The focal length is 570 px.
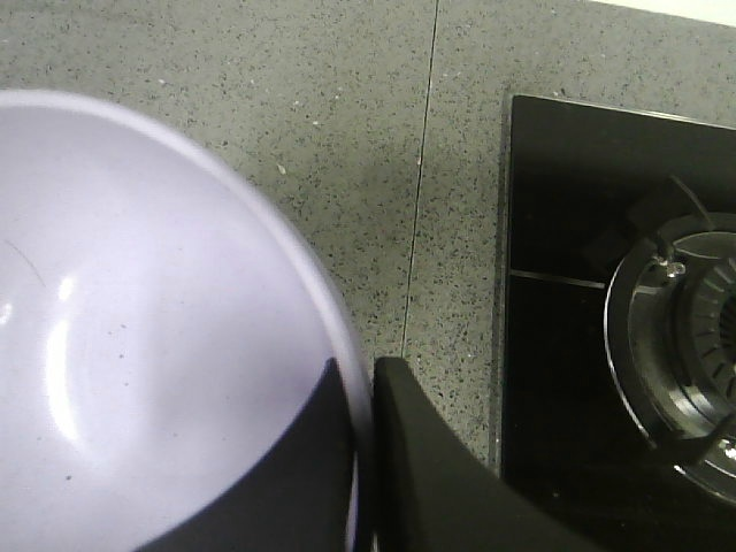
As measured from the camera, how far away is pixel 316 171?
379 mm

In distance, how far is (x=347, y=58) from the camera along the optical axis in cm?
41.9

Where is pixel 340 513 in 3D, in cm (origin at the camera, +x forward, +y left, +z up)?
(6.9, 0.3, -3.1)

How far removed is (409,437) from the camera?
8.4 cm

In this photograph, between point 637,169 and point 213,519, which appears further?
point 637,169

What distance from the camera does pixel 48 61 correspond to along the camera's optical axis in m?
0.39

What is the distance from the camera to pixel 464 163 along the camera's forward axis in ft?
1.29

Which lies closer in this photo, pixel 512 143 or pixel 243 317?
pixel 243 317

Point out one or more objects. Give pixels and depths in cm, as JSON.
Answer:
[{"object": "black gas hob", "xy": [622, 312], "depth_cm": 34.8}, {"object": "lavender bowl", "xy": [148, 321], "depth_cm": 14.6}, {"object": "burner", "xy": [689, 345], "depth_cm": 32.0}]

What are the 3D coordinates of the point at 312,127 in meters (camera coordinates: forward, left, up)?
(0.393, 0.039, 0.090)

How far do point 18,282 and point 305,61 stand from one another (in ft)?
1.02

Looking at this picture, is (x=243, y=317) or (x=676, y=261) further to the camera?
(x=676, y=261)

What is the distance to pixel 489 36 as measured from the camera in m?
0.44

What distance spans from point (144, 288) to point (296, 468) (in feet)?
0.28

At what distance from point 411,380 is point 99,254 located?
8.9cm

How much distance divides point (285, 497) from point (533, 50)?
1.439 ft

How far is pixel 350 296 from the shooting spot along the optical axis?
349 millimetres

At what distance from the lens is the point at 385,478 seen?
8.9 centimetres
